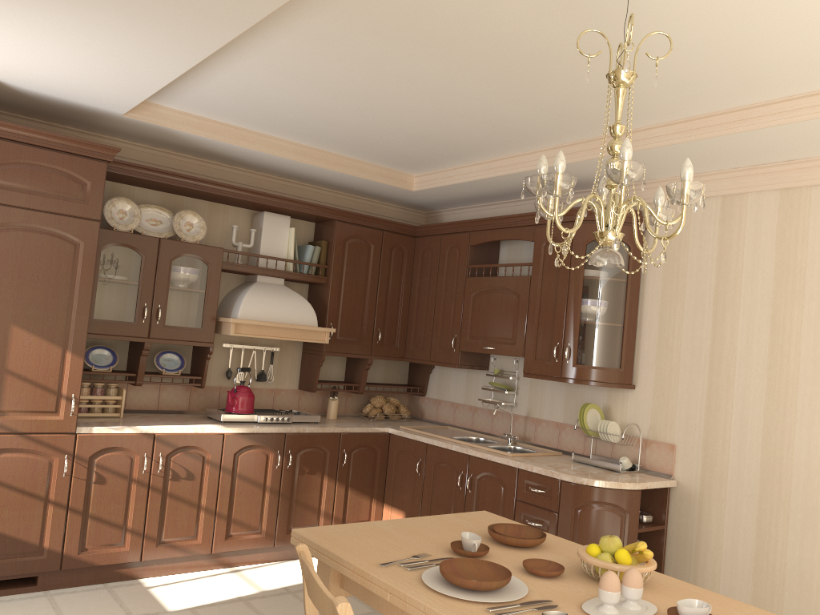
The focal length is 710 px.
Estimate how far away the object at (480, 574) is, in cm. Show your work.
Endpoints: (439, 569), (510, 579)
Physical size ≈ 20.2 cm
Size in the image = √((510 - 439)² + (579 - 569)²) = 72 px
Distance = focal length · physical size / size in the image = 710 · 20.2 / 72 = 199.2 cm
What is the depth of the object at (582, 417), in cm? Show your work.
Endpoints: (587, 402), (587, 436)
Physical size ≈ 19.4 cm
Size in the image = 436 - 402 = 34 px
Distance = focal length · physical size / size in the image = 710 · 19.4 / 34 = 405.1 cm
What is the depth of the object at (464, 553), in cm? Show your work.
Endpoints: (450, 546), (488, 551)
Physical size ≈ 12.4 cm
Size in the image = √((488 - 450)² + (551 - 546)²) = 38 px
Distance = focal length · physical size / size in the image = 710 · 12.4 / 38 = 231.7 cm
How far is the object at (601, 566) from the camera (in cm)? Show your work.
Endpoints: (577, 555), (655, 569)
Physical size ≈ 24.3 cm
Size in the image = √((655 - 577)² + (569 - 555)²) = 79 px
Distance = focal length · physical size / size in the image = 710 · 24.3 / 79 = 218.4 cm
